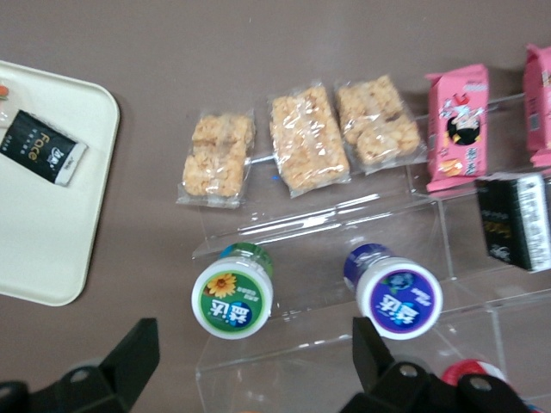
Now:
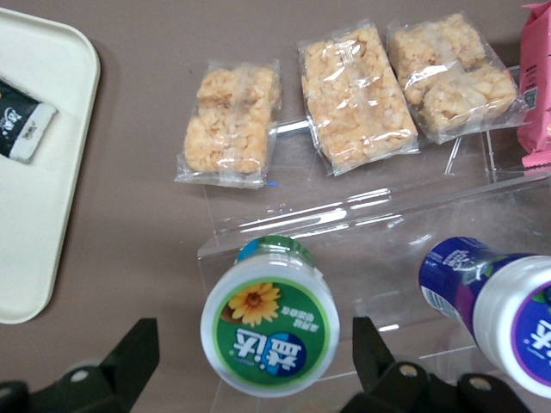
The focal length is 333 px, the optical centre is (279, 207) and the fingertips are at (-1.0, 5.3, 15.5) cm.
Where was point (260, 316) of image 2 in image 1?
[225, 292]
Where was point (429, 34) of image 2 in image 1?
[362, 92]
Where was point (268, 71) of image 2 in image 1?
[244, 119]
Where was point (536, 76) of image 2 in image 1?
[434, 126]
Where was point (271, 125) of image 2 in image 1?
[246, 159]
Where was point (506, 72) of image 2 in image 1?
[414, 123]
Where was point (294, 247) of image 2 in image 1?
[256, 251]
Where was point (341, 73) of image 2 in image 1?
[297, 121]
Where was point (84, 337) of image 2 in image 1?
[109, 316]
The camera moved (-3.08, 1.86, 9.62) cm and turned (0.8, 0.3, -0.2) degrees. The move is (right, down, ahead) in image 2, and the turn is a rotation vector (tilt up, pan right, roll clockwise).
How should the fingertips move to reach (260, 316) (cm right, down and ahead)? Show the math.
In image 1: (225, 292)
Lens distortion: small
With the camera's turn undone = (225, 292) rotated by (-0.8, -0.3, 0.2) degrees = (223, 297)
Shift in x = 223 - 260 = -37 px
Pixels from centre = 223 - 279 = -56 px
Depth = (focal length * move right - pixels from centre * move ahead) / shift = (333 * (-3.08) - (-56) * 9.62) / (-37) = (-1025.64 - (-538.72)) / (-37) = -486.92 / (-37) = 13.2 cm
Right of the camera = (x - centre x) * depth / focal length = (260 - 279) * 13.2 / 333 = -0.8 cm
Down from the camera = (y - centre y) * depth / focal length = (316 - 207) * 13.2 / 333 = 4.3 cm
Offset = (right, down, depth) - fingertips = (-0.8, 4.3, 13.2) - (-1.0, 5.3, 15.5) = (0.2, -1.0, -2.3) cm
Between the fingers? maybe
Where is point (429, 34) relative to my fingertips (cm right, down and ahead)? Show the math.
In image 1: (362, 92)
Lens distortion: small
With the camera's turn undone = (362, 92) rotated by (-0.8, -0.3, 0.2) degrees = (360, 98)
Shift in x = 360 - 429 = -69 px
Pixels from centre = 360 - 279 = 81 px
Depth = (focal length * move right - pixels from centre * move ahead) / shift = (333 * (-3.08) - 81 * 9.62) / (-69) = (-1025.64 - 779.22) / (-69) = -1804.86 / (-69) = 26.2 cm
Right of the camera: about 11.9 cm
Down from the camera: about -13.8 cm
Offset = (right, down, depth) - fingertips = (11.9, -13.8, 26.2) - (-1.0, 5.3, 15.5) = (12.9, -19.1, 10.7) cm
Between the fingers? no
